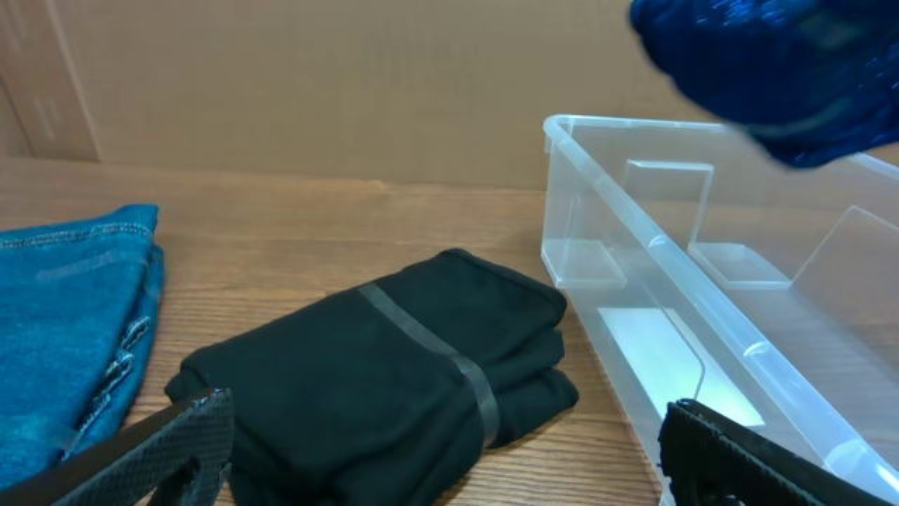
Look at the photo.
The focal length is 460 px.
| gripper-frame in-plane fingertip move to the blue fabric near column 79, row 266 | left by 26.8 centimetres, then down by 7.9 centimetres |
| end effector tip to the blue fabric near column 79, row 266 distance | 35.4 centimetres |
